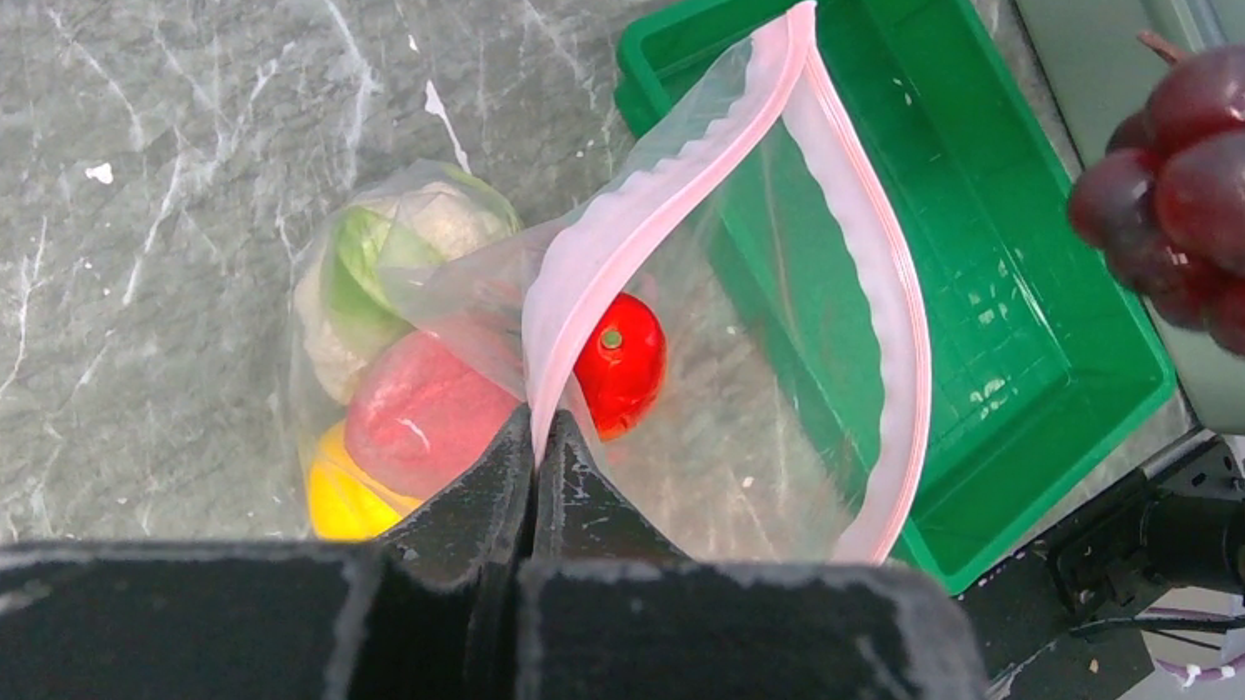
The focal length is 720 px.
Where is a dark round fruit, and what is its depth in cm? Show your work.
Location: (1219, 197)
Endpoints: (1219, 135), (1219, 264)
Span in pixels = 264 - 135 = 129 px
True span ≈ 2.5 cm
Depth = focal length * true span / span in pixels = 720 * 2.5 / 129 = 14.0 cm
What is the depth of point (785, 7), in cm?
48.6
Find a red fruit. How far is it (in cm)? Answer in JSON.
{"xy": [620, 369], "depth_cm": 25.1}
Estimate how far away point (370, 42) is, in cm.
41.5
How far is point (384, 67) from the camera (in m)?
0.415
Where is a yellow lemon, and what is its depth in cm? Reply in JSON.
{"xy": [359, 522], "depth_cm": 31.0}
